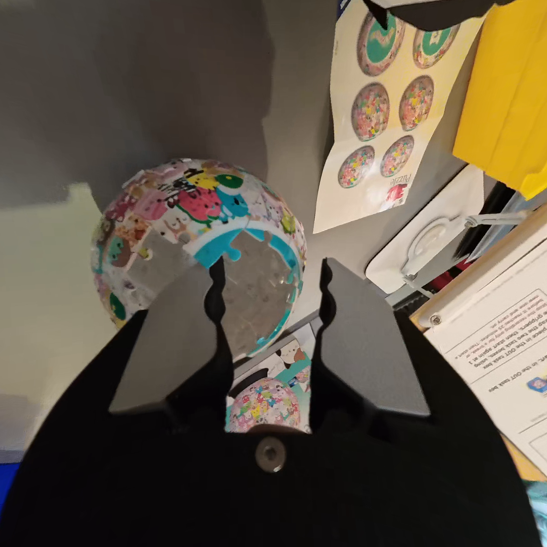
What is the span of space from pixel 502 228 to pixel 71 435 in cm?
67.6

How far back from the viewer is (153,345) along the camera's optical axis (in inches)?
2.96

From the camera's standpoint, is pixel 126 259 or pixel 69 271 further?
pixel 69 271

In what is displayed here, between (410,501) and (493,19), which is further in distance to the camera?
(493,19)

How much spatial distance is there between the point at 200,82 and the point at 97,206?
0.358 ft

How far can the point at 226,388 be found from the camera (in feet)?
0.242

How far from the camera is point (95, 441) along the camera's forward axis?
53 mm

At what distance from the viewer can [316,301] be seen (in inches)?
16.00

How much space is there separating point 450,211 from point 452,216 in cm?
1.8

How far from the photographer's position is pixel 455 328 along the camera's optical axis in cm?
30.8

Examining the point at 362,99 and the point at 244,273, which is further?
the point at 362,99

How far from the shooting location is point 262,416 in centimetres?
39.7

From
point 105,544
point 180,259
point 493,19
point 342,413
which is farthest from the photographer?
point 493,19

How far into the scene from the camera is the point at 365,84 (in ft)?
0.712

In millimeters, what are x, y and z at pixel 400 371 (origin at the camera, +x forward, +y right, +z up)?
(69, 35, -27)

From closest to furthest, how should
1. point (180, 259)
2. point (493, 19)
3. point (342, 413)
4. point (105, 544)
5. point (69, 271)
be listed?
point (105, 544), point (342, 413), point (180, 259), point (69, 271), point (493, 19)

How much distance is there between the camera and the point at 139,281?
110mm

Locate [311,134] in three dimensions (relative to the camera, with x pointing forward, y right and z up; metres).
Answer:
(0.223, 0.033, 0.121)

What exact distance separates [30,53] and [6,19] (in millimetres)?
12

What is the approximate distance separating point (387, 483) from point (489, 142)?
0.359 metres

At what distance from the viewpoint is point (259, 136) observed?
20.3 centimetres

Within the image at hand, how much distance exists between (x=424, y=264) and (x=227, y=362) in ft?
1.755

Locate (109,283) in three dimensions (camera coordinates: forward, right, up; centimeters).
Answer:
(11.7, -7.7, -0.5)
